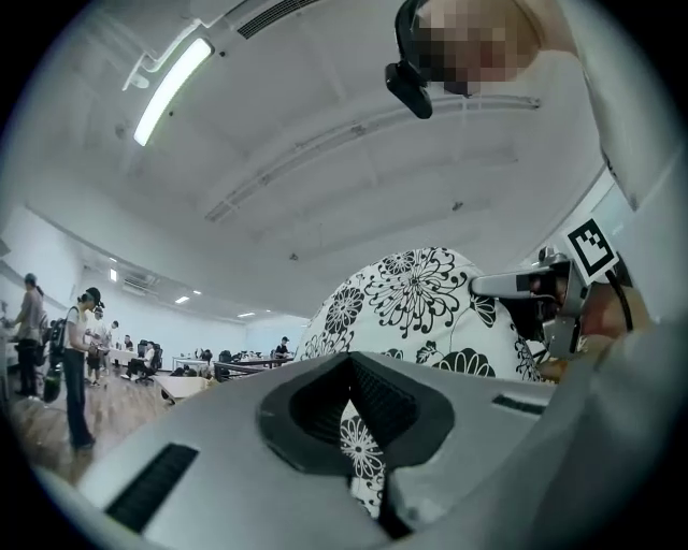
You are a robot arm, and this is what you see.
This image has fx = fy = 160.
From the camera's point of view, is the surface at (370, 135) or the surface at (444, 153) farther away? surface at (444, 153)
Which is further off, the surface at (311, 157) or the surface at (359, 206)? surface at (359, 206)
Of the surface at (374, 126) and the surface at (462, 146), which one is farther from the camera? surface at (462, 146)
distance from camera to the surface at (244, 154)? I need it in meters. 1.65
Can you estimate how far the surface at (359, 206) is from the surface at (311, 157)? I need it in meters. 1.40
